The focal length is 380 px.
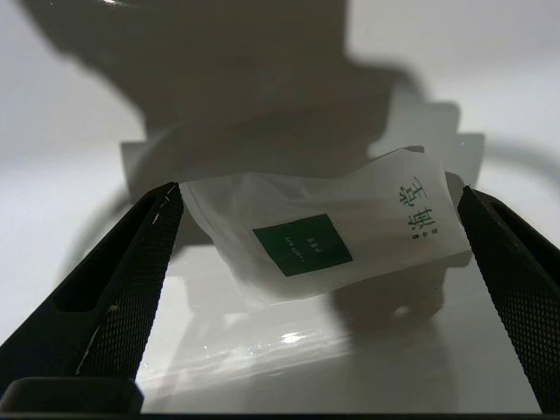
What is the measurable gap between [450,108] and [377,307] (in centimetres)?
8.8

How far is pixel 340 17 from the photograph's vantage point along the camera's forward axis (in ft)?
0.390

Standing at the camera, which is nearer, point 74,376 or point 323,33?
point 74,376

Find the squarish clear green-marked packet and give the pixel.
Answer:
[323,233]

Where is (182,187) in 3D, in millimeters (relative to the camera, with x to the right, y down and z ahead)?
(-34, -8, 135)

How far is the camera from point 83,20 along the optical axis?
0.380 ft

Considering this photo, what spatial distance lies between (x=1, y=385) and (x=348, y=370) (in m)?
0.141

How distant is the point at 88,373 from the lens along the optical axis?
67mm

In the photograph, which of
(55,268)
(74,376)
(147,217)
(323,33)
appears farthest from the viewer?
(55,268)

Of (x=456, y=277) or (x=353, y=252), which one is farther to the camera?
(x=456, y=277)

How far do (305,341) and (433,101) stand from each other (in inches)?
4.54

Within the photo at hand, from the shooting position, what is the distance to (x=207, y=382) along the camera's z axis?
17.9 centimetres

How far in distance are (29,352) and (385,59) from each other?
0.122 meters

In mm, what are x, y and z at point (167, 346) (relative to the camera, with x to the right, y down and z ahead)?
(-50, 61, 172)

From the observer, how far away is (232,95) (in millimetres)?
127

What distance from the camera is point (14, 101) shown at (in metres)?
0.127

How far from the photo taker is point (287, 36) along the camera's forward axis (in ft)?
0.395

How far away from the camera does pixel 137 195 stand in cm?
14.1
